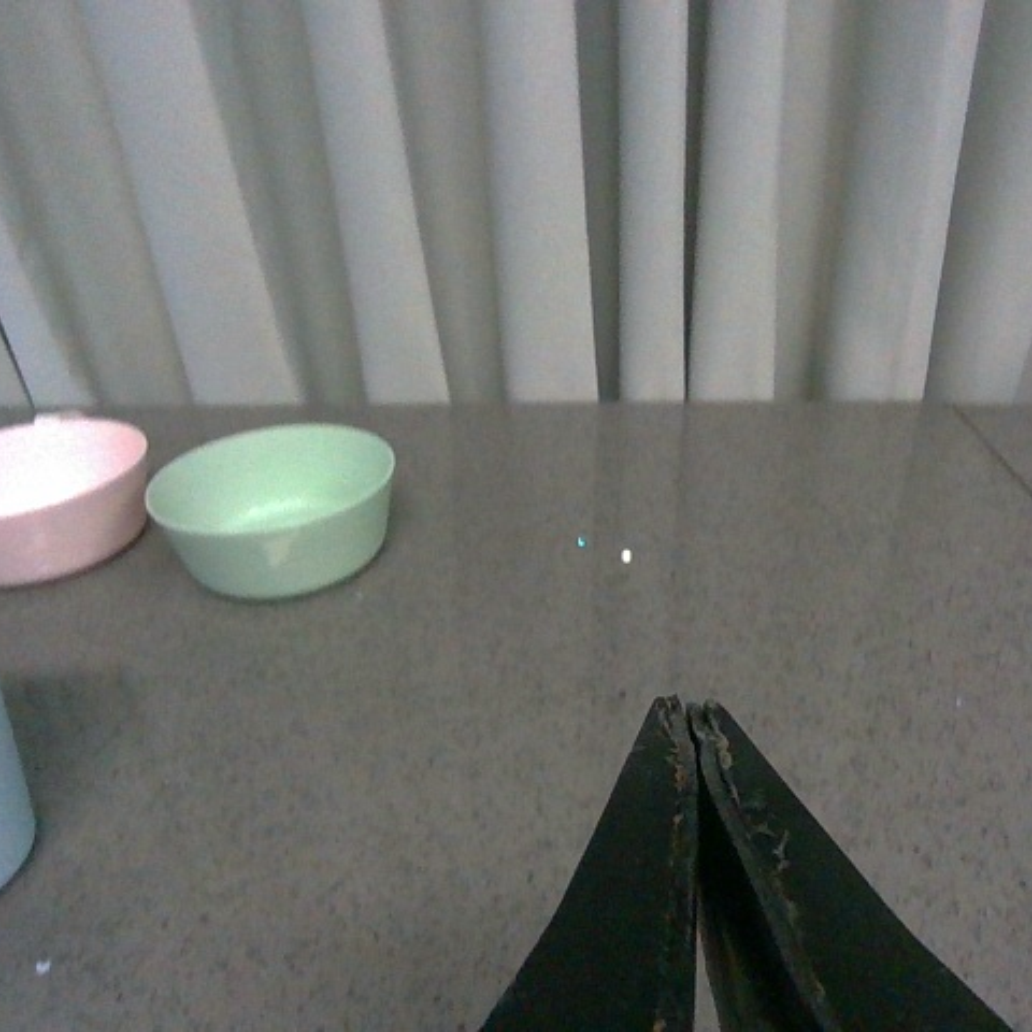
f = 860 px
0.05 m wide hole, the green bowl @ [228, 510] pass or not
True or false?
false
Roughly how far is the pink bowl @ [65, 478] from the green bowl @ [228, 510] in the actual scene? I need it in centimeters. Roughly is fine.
roughly 10 cm
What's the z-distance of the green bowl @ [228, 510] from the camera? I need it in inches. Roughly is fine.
18 in, roughly.
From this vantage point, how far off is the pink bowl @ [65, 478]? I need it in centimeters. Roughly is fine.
It's 48 cm away.
